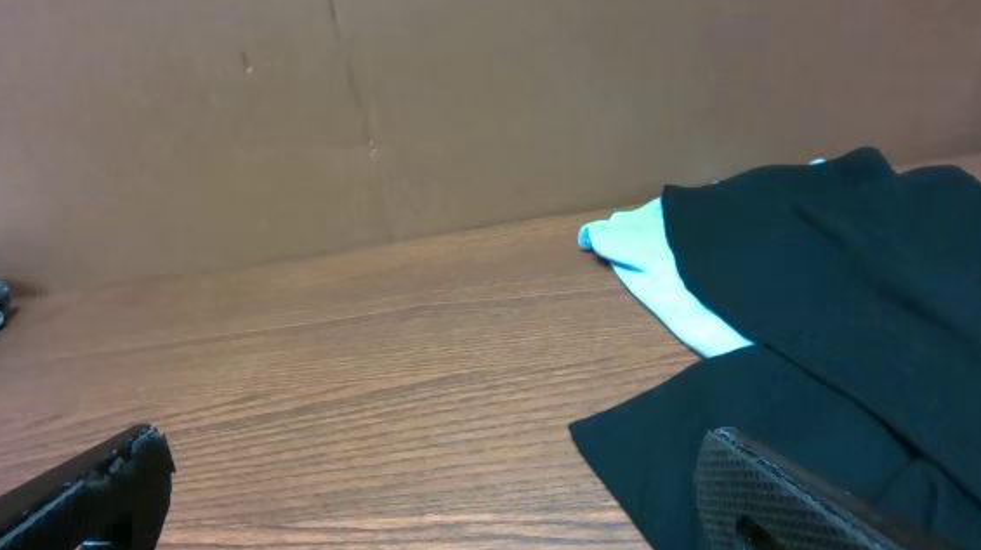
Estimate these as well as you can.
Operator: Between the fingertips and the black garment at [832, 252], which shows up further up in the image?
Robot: The black garment at [832, 252].
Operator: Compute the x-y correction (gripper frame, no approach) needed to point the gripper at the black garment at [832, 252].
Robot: Right: 10.9 in, down: 3.6 in.
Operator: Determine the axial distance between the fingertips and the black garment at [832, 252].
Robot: Around 11.2 in.
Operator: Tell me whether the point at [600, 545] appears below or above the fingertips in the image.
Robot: Below.
